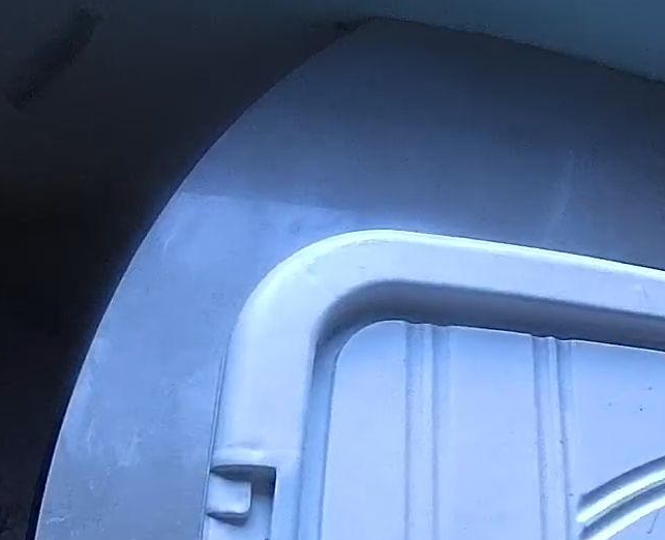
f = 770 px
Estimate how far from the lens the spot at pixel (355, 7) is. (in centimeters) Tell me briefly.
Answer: Maybe 57 centimeters.
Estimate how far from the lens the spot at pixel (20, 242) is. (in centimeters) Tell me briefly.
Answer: Maybe 78 centimeters.
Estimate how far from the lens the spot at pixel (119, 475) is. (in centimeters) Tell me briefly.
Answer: Maybe 34 centimeters.
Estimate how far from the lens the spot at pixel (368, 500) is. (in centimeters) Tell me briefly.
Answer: Maybe 16 centimeters.
